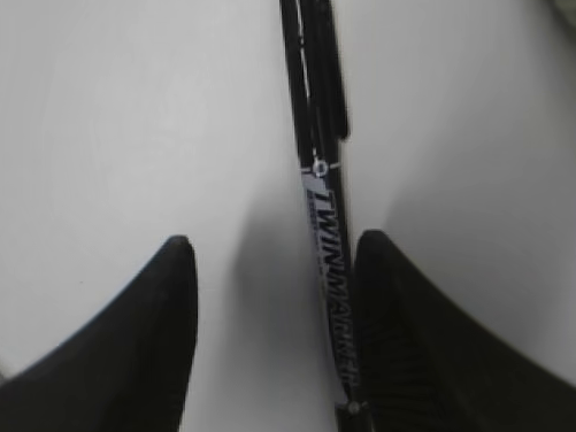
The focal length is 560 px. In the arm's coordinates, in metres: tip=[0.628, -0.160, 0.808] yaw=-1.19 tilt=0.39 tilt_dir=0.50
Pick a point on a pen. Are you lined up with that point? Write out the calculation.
Pen: at (310, 47)
Where the gripper would land: (279, 248)
Gap right in the image ≈ 0.008 m
Gap up in the image ≈ 0.053 m
Image right, in the arm's axes = (cos(yaw), sin(yaw)) = (cos(-1.19), sin(-1.19)) = (0.372, -0.928)
Image up, in the arm's axes = (-sin(yaw), cos(yaw)) = (0.928, 0.372)
Move = gap right × image right + gap up × image up = 0.008 × (0.372, -0.928) + 0.053 × (0.928, 0.372) = (0.052, 0.012) m
New position = tip + move = (0.628, -0.160) + (0.052, 0.012) = (0.680, -0.148) m
Length of the move = √(0.052² + 0.012²) = 0.053 m
Lined up (within 0.02 m)? 0.053 ≥ 0.02, so no
